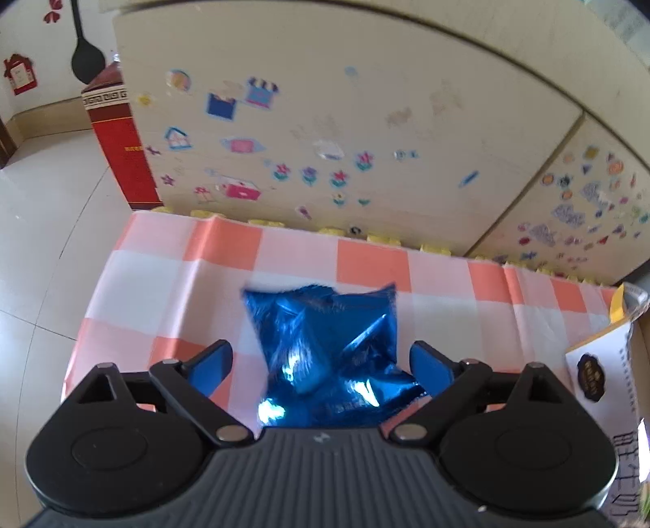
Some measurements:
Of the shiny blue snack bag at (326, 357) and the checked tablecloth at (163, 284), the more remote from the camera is the checked tablecloth.
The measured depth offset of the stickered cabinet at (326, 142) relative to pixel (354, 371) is 3.8 centimeters.
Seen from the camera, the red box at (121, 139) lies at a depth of 34.8 centimeters.
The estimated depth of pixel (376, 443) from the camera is 5.8 centimeters.
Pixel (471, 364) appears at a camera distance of 8.8 centimeters.
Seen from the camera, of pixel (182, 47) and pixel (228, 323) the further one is pixel (228, 323).
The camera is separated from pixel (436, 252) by 23.7 centimeters.
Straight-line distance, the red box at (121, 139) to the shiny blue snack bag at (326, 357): 44.2 centimeters.
